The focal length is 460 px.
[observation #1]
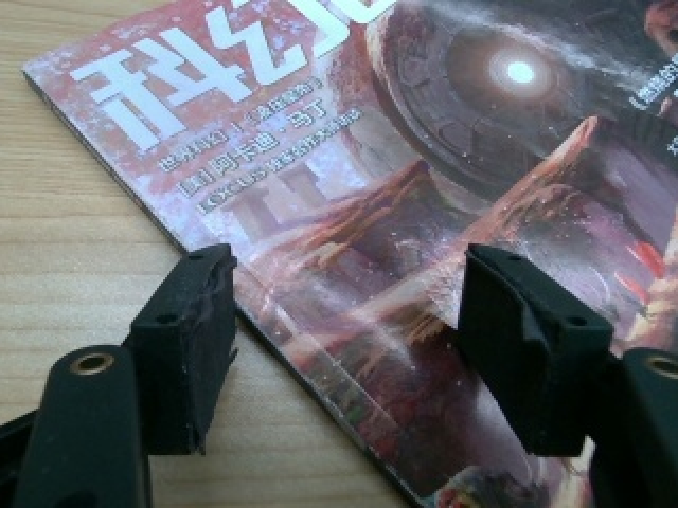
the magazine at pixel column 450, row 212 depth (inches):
4.8
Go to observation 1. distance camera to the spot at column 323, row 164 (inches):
4.9
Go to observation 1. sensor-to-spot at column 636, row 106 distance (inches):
6.8
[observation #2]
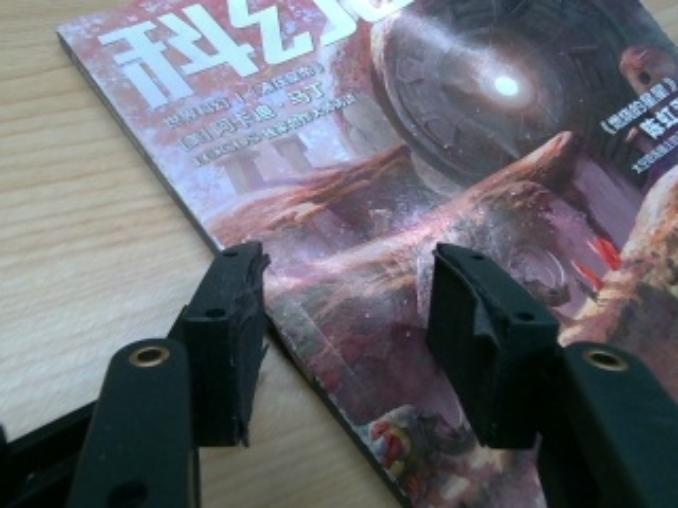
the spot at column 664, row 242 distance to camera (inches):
5.4
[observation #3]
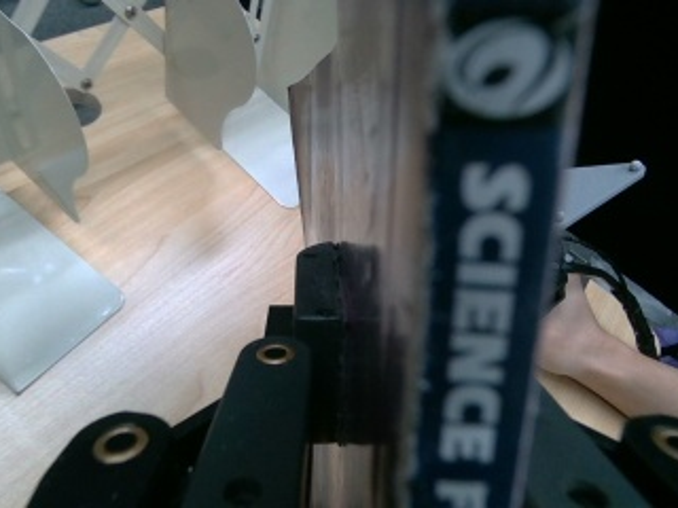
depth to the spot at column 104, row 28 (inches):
17.0
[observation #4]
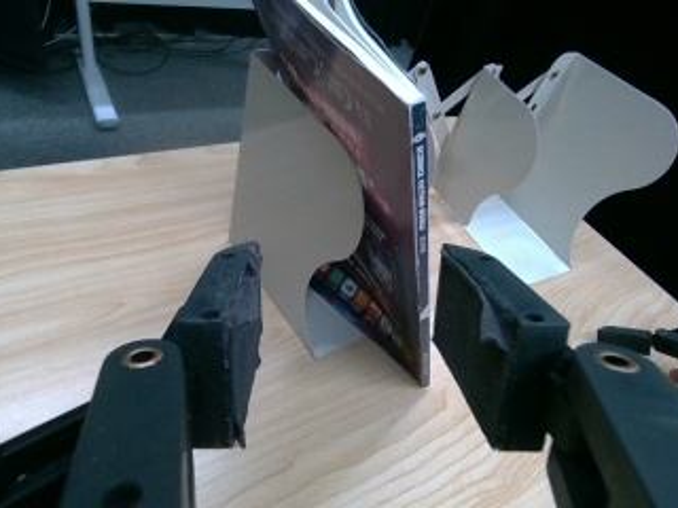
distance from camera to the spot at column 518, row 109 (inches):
15.6
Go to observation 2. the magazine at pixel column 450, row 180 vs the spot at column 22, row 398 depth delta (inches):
1.4
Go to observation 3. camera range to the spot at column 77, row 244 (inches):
12.2
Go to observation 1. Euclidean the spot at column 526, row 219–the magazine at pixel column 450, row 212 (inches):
0.9
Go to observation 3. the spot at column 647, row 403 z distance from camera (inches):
13.6
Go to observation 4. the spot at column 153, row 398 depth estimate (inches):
2.3
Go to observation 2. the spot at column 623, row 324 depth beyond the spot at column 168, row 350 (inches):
2.0
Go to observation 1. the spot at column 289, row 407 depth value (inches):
4.0
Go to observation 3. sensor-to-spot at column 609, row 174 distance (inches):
11.3
